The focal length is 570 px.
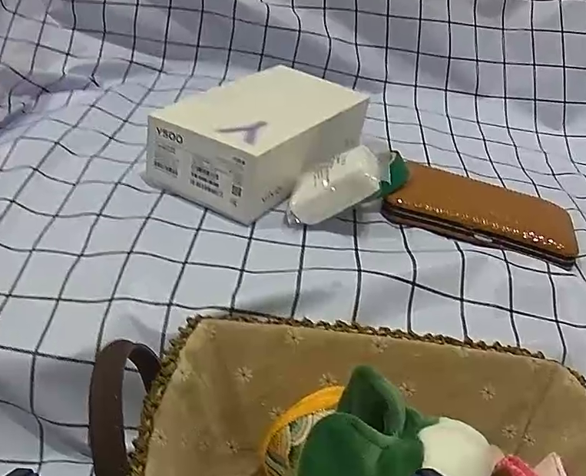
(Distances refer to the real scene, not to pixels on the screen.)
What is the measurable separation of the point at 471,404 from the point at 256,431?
12.6cm

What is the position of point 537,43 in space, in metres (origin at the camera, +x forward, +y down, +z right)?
(0.582, -0.228, 0.278)

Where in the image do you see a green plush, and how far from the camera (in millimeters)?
[358,456], 216 millimeters

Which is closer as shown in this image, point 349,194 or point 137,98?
point 349,194

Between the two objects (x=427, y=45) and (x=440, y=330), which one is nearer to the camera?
(x=440, y=330)

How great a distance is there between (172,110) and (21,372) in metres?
0.211

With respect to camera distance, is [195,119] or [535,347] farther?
[195,119]

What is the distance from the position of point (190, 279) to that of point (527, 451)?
226mm

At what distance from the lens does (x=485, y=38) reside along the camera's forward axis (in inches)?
23.63

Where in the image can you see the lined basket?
(193, 456)

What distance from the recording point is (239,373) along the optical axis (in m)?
0.300

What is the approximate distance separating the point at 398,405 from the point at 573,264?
234 millimetres

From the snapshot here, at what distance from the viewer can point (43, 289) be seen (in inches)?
12.56

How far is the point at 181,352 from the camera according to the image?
10.57 inches

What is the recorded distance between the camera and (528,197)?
0.437m

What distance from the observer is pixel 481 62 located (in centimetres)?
60.6

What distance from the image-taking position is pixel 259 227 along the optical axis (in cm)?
38.9

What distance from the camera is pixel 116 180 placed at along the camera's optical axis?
41.1 centimetres

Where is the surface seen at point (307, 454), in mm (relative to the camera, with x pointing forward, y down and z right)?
(226, 89, 7)
